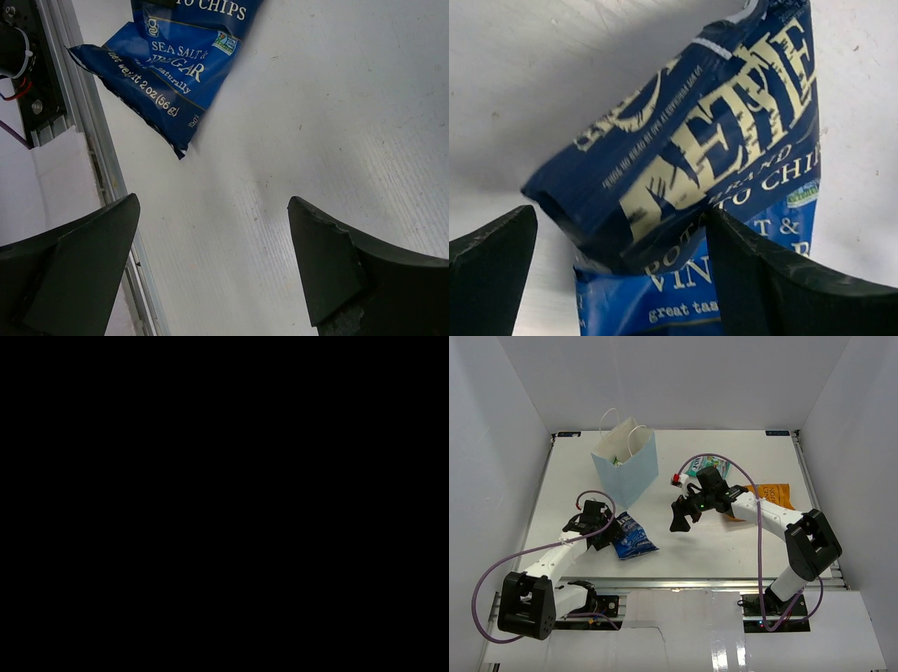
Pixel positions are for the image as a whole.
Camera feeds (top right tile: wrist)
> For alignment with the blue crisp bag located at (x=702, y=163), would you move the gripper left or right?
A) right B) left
A)
